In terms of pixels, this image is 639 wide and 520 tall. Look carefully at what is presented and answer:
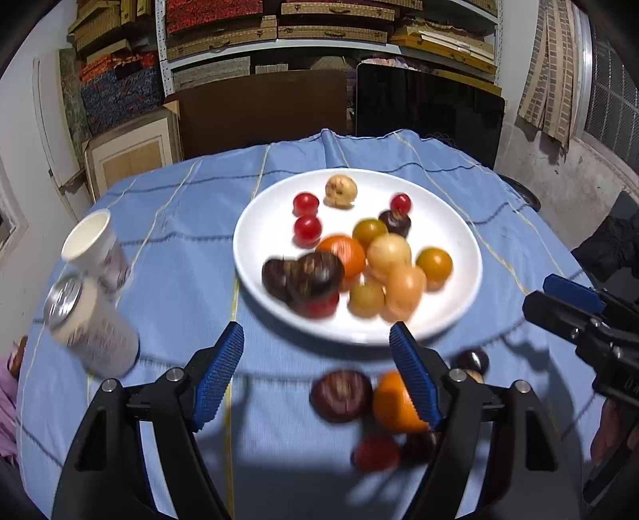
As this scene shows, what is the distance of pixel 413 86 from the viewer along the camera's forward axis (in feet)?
2.92

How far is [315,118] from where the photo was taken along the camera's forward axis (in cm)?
105.0

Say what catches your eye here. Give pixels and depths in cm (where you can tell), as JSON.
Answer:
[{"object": "white plate", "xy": [447, 224], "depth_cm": 26.6}, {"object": "can", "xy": [89, 323]}, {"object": "paper cup", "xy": [96, 245]}]

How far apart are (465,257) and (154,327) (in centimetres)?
32.3

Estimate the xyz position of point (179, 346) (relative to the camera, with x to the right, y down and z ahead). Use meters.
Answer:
(-0.120, 0.073, 0.184)

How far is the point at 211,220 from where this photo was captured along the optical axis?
308mm

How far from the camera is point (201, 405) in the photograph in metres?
0.06

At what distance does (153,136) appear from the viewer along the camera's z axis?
879mm

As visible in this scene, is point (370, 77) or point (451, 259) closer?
point (451, 259)

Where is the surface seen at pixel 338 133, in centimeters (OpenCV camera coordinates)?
(11.7, -66.1, 111.6)

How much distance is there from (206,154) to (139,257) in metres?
1.01

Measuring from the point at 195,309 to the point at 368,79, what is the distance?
115.8 centimetres

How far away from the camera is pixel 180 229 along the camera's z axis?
29.4cm

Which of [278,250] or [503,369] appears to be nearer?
[503,369]

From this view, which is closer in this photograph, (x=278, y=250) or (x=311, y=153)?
(x=278, y=250)

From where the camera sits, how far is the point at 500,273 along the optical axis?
0.23 metres

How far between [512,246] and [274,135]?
1.13 metres

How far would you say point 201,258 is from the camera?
25.7cm
